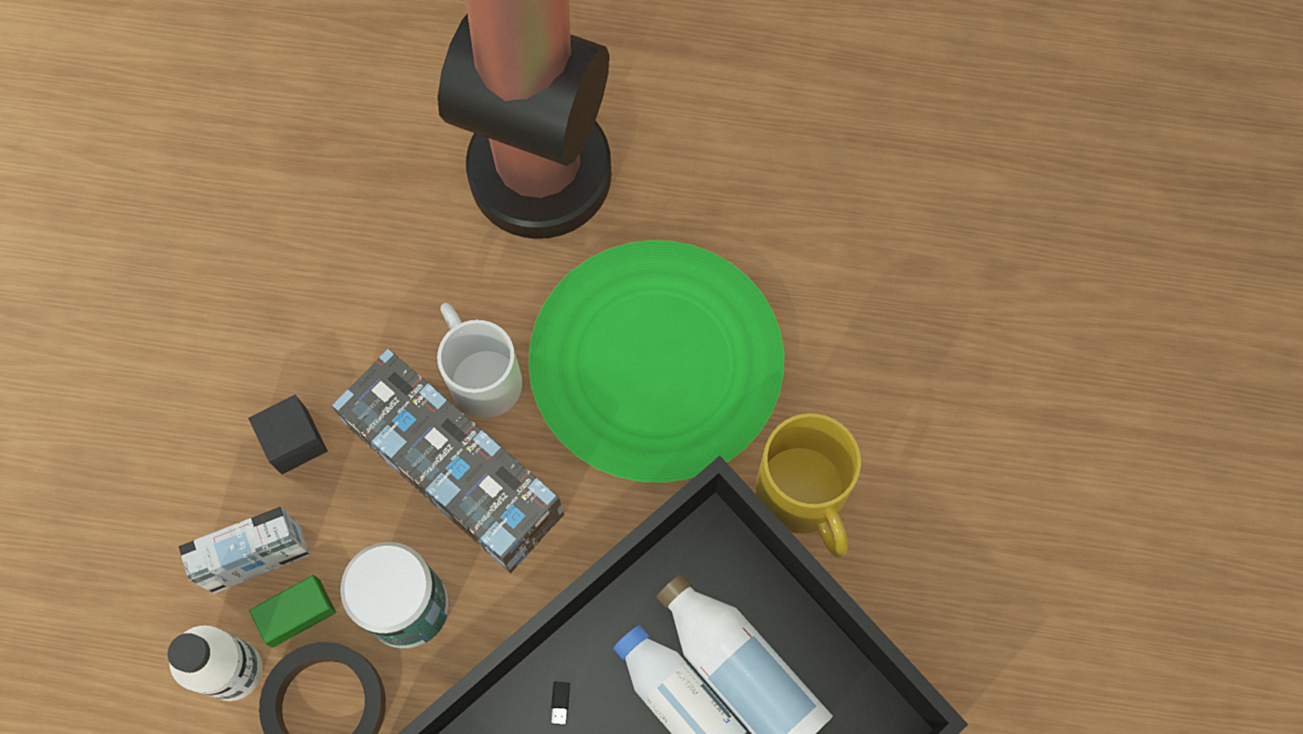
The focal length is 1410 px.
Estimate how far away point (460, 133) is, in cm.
139.6
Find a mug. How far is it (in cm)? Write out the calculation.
Location: (810, 476)
Edges: (798, 533), (818, 414)
Apparent size = √((818 - 798)² + (533 - 414)²) = 121 px
Physical size ≈ 10.9 cm
Depth = focal length × physical size / apparent size = 1410 × 10.9 / 121 = 127.0 cm
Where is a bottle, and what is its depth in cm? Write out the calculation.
Location: (741, 664)
Edges: (711, 686), (763, 639)
Apparent size = √((763 - 711)² + (686 - 639)²) = 70 px
Physical size ≈ 5.8 cm
Depth = focal length × physical size / apparent size = 1410 × 5.8 / 70 = 116.8 cm
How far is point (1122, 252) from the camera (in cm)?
135.3
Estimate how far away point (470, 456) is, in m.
1.220
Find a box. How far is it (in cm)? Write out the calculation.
Location: (450, 460)
Edges: (359, 378), (540, 540)
Apparent size = √((540 - 359)² + (540 - 378)²) = 243 px
Physical size ≈ 21.4 cm
Depth = focal length × physical size / apparent size = 1410 × 21.4 / 243 = 124.2 cm
